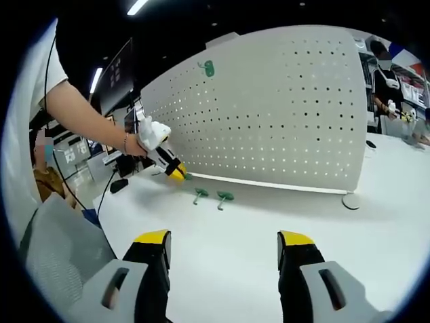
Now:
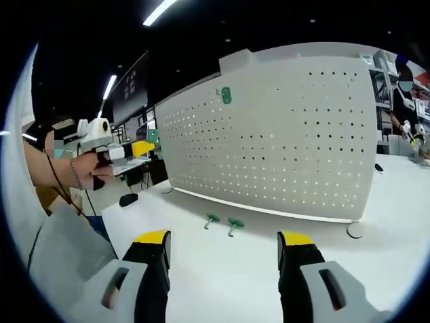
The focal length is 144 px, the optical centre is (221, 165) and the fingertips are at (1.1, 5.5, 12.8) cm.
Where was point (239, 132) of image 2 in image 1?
[223, 104]
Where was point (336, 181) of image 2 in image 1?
[327, 148]
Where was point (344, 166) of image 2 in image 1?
[335, 132]
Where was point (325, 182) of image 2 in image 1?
[315, 150]
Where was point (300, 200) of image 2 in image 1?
[291, 170]
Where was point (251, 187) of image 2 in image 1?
[239, 159]
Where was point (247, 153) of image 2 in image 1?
[233, 124]
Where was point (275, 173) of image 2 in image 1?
[263, 142]
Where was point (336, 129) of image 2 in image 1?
[324, 95]
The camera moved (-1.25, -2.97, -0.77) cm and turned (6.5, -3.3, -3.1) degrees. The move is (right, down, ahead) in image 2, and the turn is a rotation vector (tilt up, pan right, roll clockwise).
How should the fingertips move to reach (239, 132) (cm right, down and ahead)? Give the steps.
Same point in image 1: (223, 104)
Lens distortion: too large to triangulate
Estimated depth ≈ 34.5 cm
Right of the camera ≈ 4.3 cm
Down from the camera ≈ -8.1 cm
From the fingertips = (right, down, depth) - fingertips = (4.3, -8.1, 34.5) - (1.1, 5.5, 12.8) = (3.2, -13.6, 21.7) cm
Between the fingers? no
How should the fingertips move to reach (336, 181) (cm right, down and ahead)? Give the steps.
Same point in image 1: (327, 148)
Lens distortion: too large to triangulate
Estimated depth ≈ 23.5 cm
Right of the camera ≈ 24.5 cm
Down from the camera ≈ 3.4 cm
From the fingertips = (right, down, depth) - fingertips = (24.5, 3.4, 23.5) - (1.1, 5.5, 12.8) = (23.4, -2.1, 10.7) cm
Between the fingers? no
